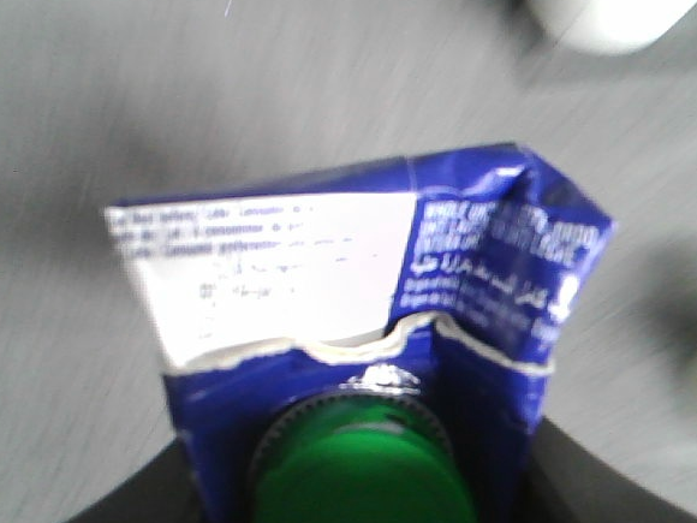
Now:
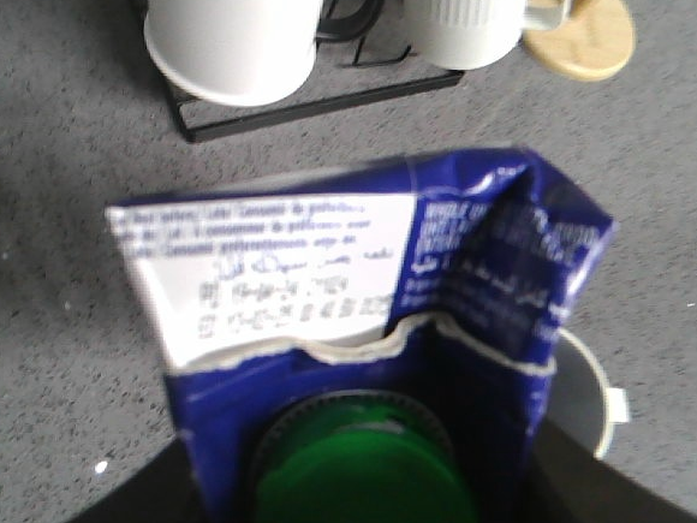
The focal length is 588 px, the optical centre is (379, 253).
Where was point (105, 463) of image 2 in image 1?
hidden
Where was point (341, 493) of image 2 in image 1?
moved
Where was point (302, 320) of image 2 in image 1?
moved
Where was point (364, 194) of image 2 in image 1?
moved
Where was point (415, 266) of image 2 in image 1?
moved
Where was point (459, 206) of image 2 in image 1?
moved
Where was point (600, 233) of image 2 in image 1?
on the gripper
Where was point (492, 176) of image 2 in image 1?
moved
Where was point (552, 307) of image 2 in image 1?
on the gripper
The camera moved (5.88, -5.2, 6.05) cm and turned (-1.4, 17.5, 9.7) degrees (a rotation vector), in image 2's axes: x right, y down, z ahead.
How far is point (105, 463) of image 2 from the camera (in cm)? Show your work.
Match in image 1: hidden, so can't triangulate
Depth ≈ 32.6 cm
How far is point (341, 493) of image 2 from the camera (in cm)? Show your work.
Match in image 1: it moved, so can't triangulate
Depth ≈ 7.5 cm
